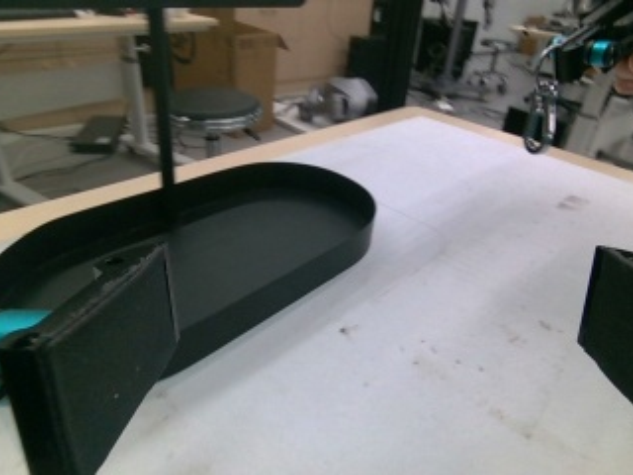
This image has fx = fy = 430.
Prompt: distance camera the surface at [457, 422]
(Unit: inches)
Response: 9.1

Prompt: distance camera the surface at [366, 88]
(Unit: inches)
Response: 94.9

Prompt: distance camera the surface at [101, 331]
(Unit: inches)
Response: 2.6

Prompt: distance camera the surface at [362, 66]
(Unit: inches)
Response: 120.7

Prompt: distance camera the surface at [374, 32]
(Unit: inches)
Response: 131.8

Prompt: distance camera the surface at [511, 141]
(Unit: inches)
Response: 27.3

